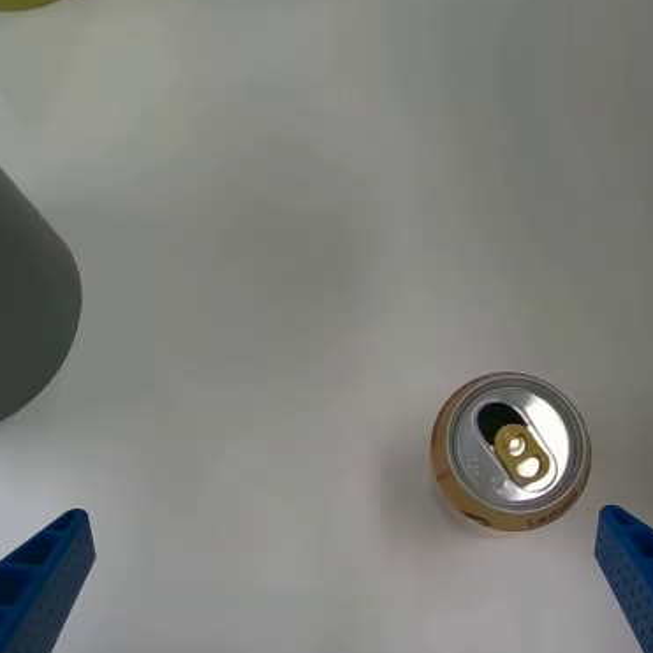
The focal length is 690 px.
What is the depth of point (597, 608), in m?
0.365
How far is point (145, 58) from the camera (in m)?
0.513
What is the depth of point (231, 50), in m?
0.507
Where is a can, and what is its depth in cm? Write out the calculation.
Pixel: (491, 451)
Opposite edges: (432, 452), (590, 452)
Size in pixels = 590 - 432 = 158 px
True size ~ 6.3 cm
Distance = focal length * true size / size in pixels = 690 * 6.3 / 158 = 27.5 cm
